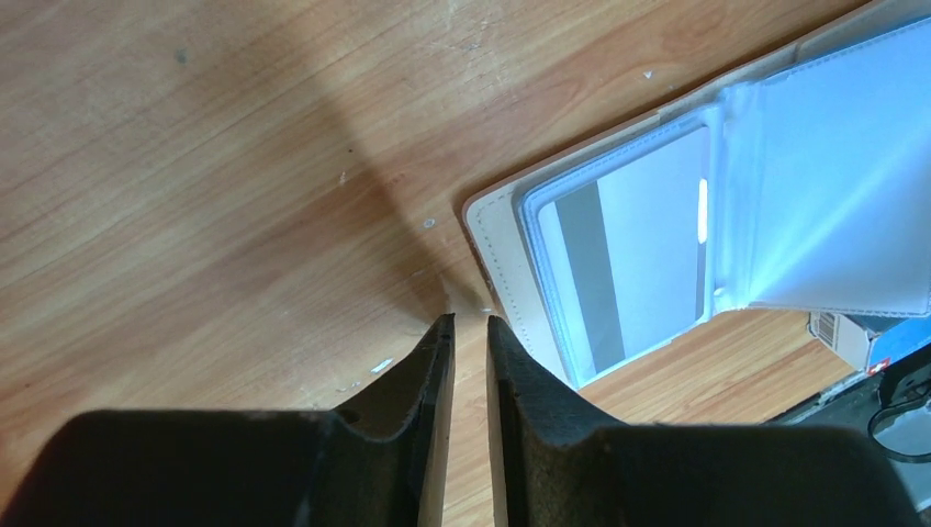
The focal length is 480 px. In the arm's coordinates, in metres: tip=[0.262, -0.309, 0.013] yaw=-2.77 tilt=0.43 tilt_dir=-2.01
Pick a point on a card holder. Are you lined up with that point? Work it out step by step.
Card holder: at (758, 208)
Spot straight below the gripper: (465, 315)
Offset right in the image ≈ 0.098 m
Offset up in the image ≈ 0.028 m
Image right, in the arm's axes = (cos(yaw), sin(yaw)) = (cos(-2.77), sin(-2.77)) = (-0.932, -0.363)
Image up, in the arm's axes = (-sin(yaw), cos(yaw)) = (0.363, -0.932)
Move = offset right * image right + offset up * image up = 0.098 * (-0.932, -0.363) + 0.028 * (0.363, -0.932) = (-0.081, -0.062) m
New position = tip + move = (0.262, -0.309) + (-0.081, -0.062) = (0.181, -0.371) m
Distance to move = sqrt((-0.081)^2 + (-0.062)^2) = 0.102 m
Lined up (within 0.02 m)? 0.102 >= 0.02, so no
